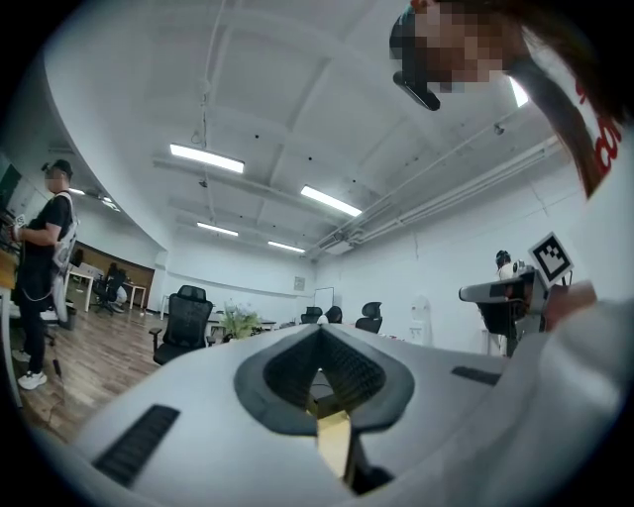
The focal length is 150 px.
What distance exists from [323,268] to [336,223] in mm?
2268

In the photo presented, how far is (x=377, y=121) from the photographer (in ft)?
5.88

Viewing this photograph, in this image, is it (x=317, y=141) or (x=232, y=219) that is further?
(x=232, y=219)

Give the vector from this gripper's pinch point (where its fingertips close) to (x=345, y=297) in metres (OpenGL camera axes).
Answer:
(0.806, -1.243, -4.128)

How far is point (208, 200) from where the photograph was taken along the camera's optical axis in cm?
340.4

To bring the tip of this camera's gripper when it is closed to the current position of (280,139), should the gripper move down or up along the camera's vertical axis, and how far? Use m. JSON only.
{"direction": "up", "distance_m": 1.990}

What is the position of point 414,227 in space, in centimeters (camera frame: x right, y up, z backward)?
(211.1, 57.1, -289.4)

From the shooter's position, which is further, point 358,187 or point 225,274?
point 225,274

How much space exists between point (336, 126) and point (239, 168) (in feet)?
5.39

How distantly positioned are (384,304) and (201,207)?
17.907ft

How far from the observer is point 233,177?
266.8cm

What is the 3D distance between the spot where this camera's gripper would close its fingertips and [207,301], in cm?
196.3

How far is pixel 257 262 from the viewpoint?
204.30 inches

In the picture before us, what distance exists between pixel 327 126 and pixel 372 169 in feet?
4.07

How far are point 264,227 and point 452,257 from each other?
4.70 metres

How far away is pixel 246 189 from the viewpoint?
2.90m

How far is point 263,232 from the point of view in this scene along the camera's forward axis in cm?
435.6

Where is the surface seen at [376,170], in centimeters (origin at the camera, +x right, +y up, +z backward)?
(120.7, 168.3, -269.3)

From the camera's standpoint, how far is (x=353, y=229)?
3.86 metres

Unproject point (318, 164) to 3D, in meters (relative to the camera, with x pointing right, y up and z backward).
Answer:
(0.020, 1.733, -2.665)

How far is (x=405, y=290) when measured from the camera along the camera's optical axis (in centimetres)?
274.0

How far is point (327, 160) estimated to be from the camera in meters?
2.50

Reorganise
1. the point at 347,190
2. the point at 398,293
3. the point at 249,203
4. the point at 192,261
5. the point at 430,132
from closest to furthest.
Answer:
the point at 430,132 → the point at 398,293 → the point at 347,190 → the point at 249,203 → the point at 192,261

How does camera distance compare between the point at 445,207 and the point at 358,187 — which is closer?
the point at 445,207

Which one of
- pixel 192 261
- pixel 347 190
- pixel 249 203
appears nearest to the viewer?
pixel 347 190

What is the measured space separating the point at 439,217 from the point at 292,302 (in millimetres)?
5269

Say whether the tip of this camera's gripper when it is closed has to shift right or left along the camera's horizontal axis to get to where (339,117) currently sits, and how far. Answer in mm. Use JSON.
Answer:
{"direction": "right", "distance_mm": 328}
